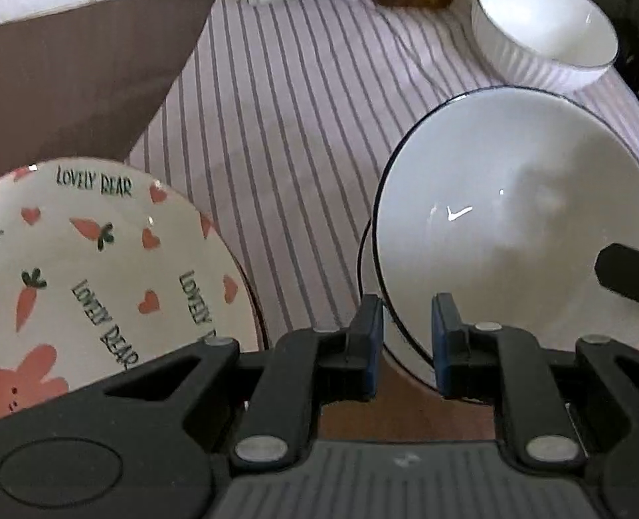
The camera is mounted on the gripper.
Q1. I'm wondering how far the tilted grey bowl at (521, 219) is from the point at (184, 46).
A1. Roughly 11.1 inches.

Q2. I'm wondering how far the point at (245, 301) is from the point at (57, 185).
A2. Roughly 4.9 inches.

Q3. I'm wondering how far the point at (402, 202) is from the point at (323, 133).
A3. Roughly 6.3 inches.

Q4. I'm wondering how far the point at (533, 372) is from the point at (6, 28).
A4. Roughly 18.5 inches.

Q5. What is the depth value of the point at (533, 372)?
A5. Somewhere near 3.2 inches.

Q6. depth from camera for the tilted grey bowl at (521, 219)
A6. It's 7.7 inches away.

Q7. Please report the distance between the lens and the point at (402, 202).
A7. 6.8 inches or so.

